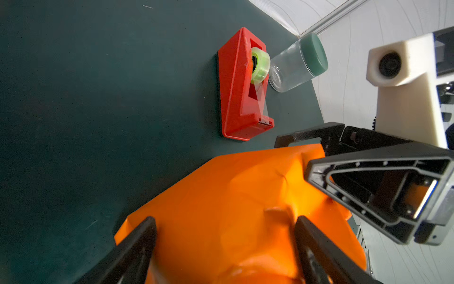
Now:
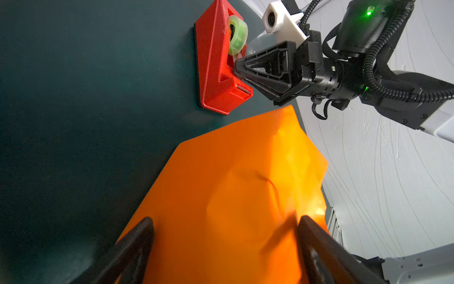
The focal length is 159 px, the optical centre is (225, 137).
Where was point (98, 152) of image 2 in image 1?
[133, 193]
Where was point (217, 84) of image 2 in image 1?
[239, 117]
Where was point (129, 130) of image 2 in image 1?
[158, 170]
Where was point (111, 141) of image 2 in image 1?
[144, 182]
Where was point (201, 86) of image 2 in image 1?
[222, 117]
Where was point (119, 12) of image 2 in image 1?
[150, 57]
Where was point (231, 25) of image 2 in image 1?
[253, 57]
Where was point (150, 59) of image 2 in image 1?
[176, 97]
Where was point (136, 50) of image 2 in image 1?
[165, 91]
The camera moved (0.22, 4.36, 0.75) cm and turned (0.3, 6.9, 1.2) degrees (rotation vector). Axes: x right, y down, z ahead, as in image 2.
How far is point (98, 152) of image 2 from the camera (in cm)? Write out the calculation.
Same point in image 1: (133, 193)
Lens distortion: small
Corrected for the turn = (133, 193) rotated by (-0.3, -6.9, -1.2) degrees = (107, 201)
Shift in y = 201 − 152 = 49 px
Pixels from centre = 201 − 137 = 64 px
Depth = (focal length × move down − pixels from centre × move ahead) ÷ shift = (159 × 4.36 − 64 × 0.75) ÷ 49 = (693.24 − 48) ÷ 49 = 645.24 ÷ 49 = 13.2 cm
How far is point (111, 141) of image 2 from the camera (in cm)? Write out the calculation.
Same point in image 1: (144, 182)
Lens distortion: small
Corrected for the turn = (144, 182) rotated by (-0.3, -6.9, -1.2) degrees = (119, 188)
Shift in y = 188 − 141 = 47 px
Pixels from centre = 188 − 137 = 51 px
Depth = (focal length × move down − pixels from centre × move ahead) ÷ shift = (159 × 4.36 − 51 × 0.75) ÷ 47 = (693.24 − 38.25) ÷ 47 = 654.99 ÷ 47 = 13.9 cm
